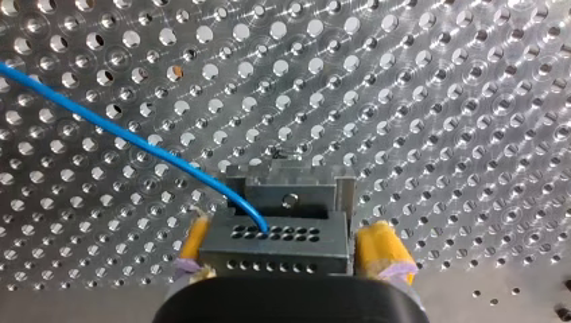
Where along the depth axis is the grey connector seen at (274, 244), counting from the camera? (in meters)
0.111 m or so.

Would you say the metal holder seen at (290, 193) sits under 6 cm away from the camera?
nope

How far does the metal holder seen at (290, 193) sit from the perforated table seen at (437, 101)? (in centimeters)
About 15.5 cm, straight-line.

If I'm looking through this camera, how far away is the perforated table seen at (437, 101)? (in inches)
Estimated at 9.4 in.

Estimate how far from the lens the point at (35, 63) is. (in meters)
I'd estimate 0.227 m.

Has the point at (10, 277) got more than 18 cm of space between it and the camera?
yep

